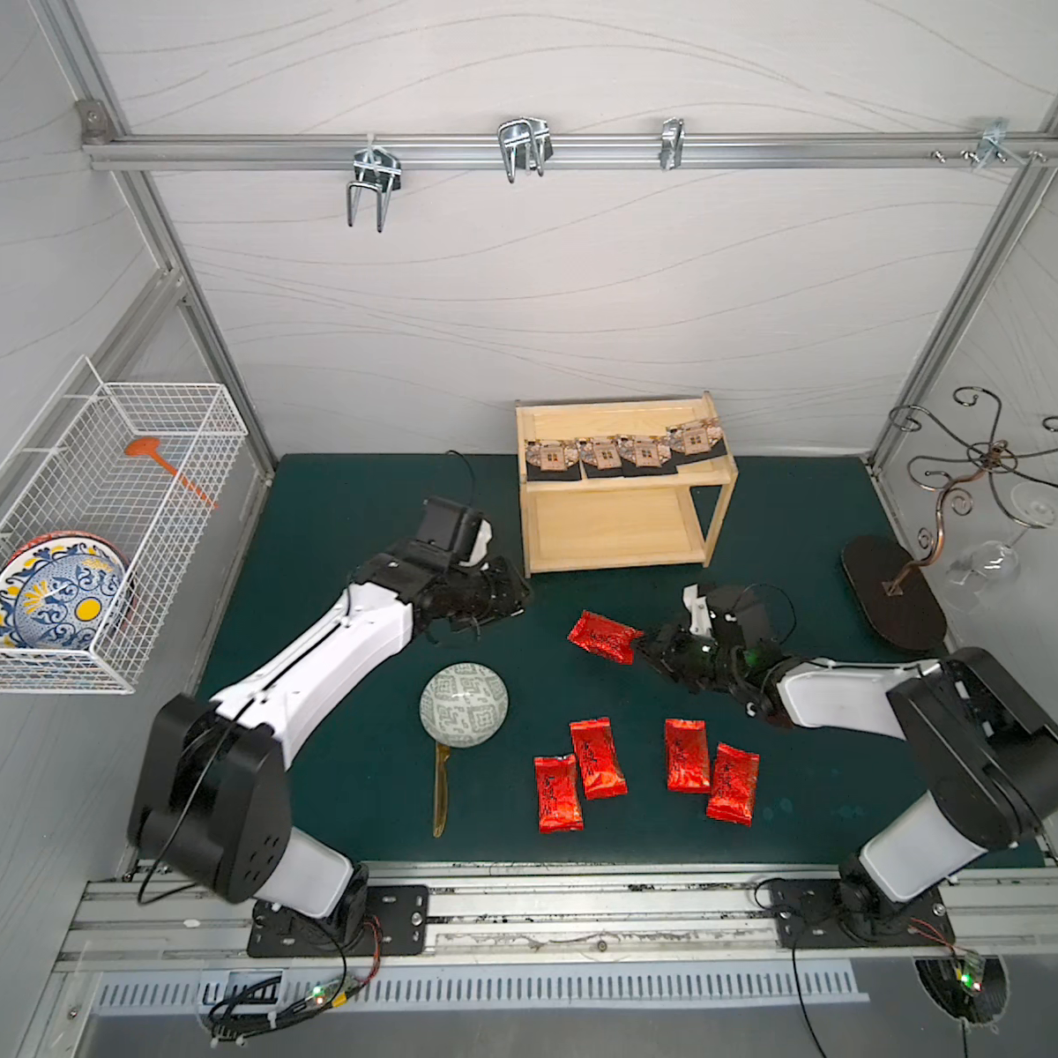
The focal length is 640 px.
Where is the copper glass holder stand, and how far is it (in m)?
(897, 589), 1.025 m
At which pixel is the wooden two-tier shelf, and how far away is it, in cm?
(666, 521), 112.4 cm
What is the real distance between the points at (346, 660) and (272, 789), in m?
0.11
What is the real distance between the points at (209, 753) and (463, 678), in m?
0.45
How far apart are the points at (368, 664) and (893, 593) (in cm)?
84.6
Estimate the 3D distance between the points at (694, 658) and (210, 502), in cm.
60.9
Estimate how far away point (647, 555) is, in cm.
107.4
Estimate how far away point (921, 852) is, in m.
0.58
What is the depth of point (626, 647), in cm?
91.9
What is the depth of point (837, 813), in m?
0.83
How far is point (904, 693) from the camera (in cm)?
50.7
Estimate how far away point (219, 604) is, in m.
1.09
